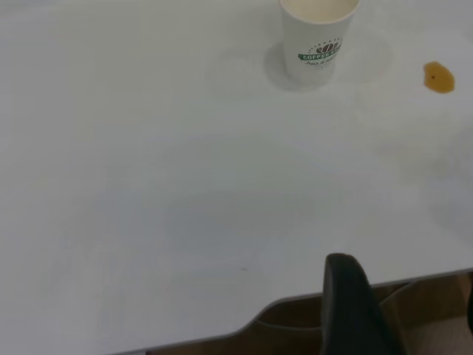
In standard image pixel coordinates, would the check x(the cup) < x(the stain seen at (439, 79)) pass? yes
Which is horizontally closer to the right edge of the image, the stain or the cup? the stain
